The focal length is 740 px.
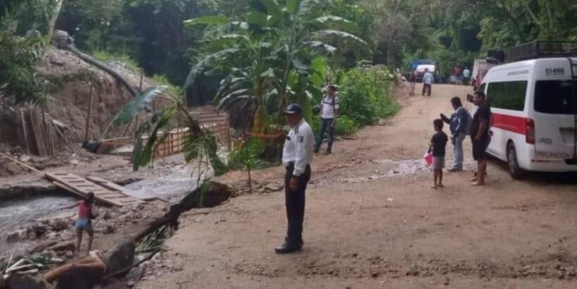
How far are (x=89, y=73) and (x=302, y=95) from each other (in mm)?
12107

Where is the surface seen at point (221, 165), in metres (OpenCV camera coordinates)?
(-1.29, 0.40, 14.13)

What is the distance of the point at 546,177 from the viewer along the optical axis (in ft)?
42.7

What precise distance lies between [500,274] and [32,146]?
17907 mm

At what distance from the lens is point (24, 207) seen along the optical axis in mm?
15859

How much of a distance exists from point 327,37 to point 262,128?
257cm

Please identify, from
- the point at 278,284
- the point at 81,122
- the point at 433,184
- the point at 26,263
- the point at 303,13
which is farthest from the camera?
the point at 81,122

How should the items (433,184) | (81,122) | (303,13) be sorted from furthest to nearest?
(81,122), (303,13), (433,184)

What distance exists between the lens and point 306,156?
7.97 m

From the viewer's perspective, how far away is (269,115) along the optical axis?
16844 mm

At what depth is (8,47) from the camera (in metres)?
16.9

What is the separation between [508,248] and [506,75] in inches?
237

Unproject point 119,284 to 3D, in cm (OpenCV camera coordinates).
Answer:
(-196, 162, 852)

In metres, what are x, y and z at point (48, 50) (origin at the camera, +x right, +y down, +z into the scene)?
(-8.71, -3.41, 26.70)

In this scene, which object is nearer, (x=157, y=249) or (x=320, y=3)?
(x=157, y=249)

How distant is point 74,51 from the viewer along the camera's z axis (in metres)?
29.6

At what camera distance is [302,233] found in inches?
363

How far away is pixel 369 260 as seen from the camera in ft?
26.3

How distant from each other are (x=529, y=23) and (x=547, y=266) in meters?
22.4

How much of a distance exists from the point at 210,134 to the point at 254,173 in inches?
85.9

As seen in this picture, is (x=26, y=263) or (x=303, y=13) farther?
(x=303, y=13)

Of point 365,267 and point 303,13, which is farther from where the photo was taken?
point 303,13

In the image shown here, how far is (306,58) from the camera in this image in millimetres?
17703
